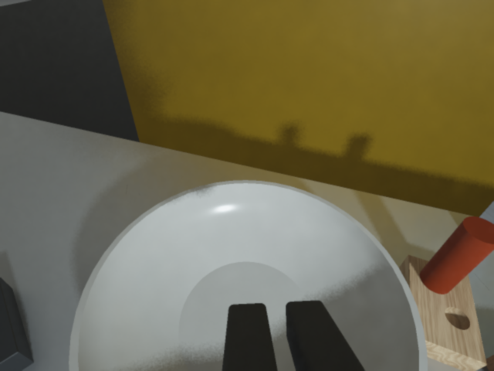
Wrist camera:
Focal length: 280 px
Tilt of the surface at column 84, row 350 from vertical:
8°
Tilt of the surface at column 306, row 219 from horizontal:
57°
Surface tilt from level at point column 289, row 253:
29°
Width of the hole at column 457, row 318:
16 millimetres
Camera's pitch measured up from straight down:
48°
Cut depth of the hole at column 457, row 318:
10 millimetres
